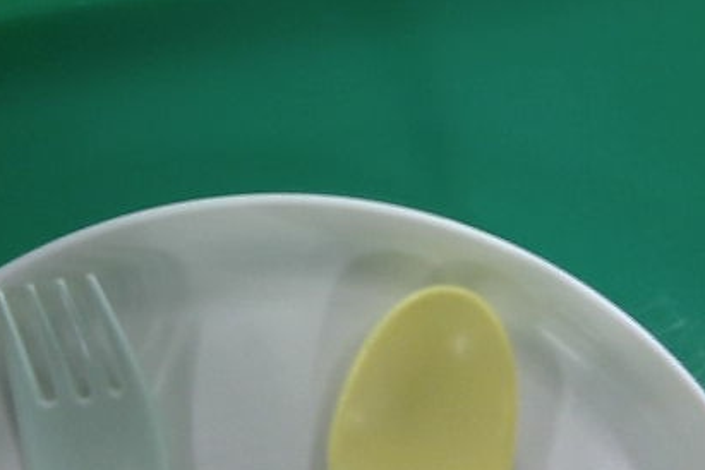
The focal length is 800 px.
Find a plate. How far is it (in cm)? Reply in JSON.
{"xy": [246, 289], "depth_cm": 14.5}
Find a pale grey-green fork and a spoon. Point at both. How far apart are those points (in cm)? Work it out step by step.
Pale grey-green fork: at (83, 460), depth ~ 14.4 cm
Spoon: at (422, 434), depth ~ 14.3 cm
Difference in the image plane ~ 6.1 cm
Depth difference = 14.4 - 14.3 = 0.1 cm
Total distance = sqrt(difference in the image plane**2 + depth difference**2) = sqrt(6.1**2 + 0.1**2) = 6.1 cm
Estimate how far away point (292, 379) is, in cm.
14.7
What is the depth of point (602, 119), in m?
0.154
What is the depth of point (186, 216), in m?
0.133
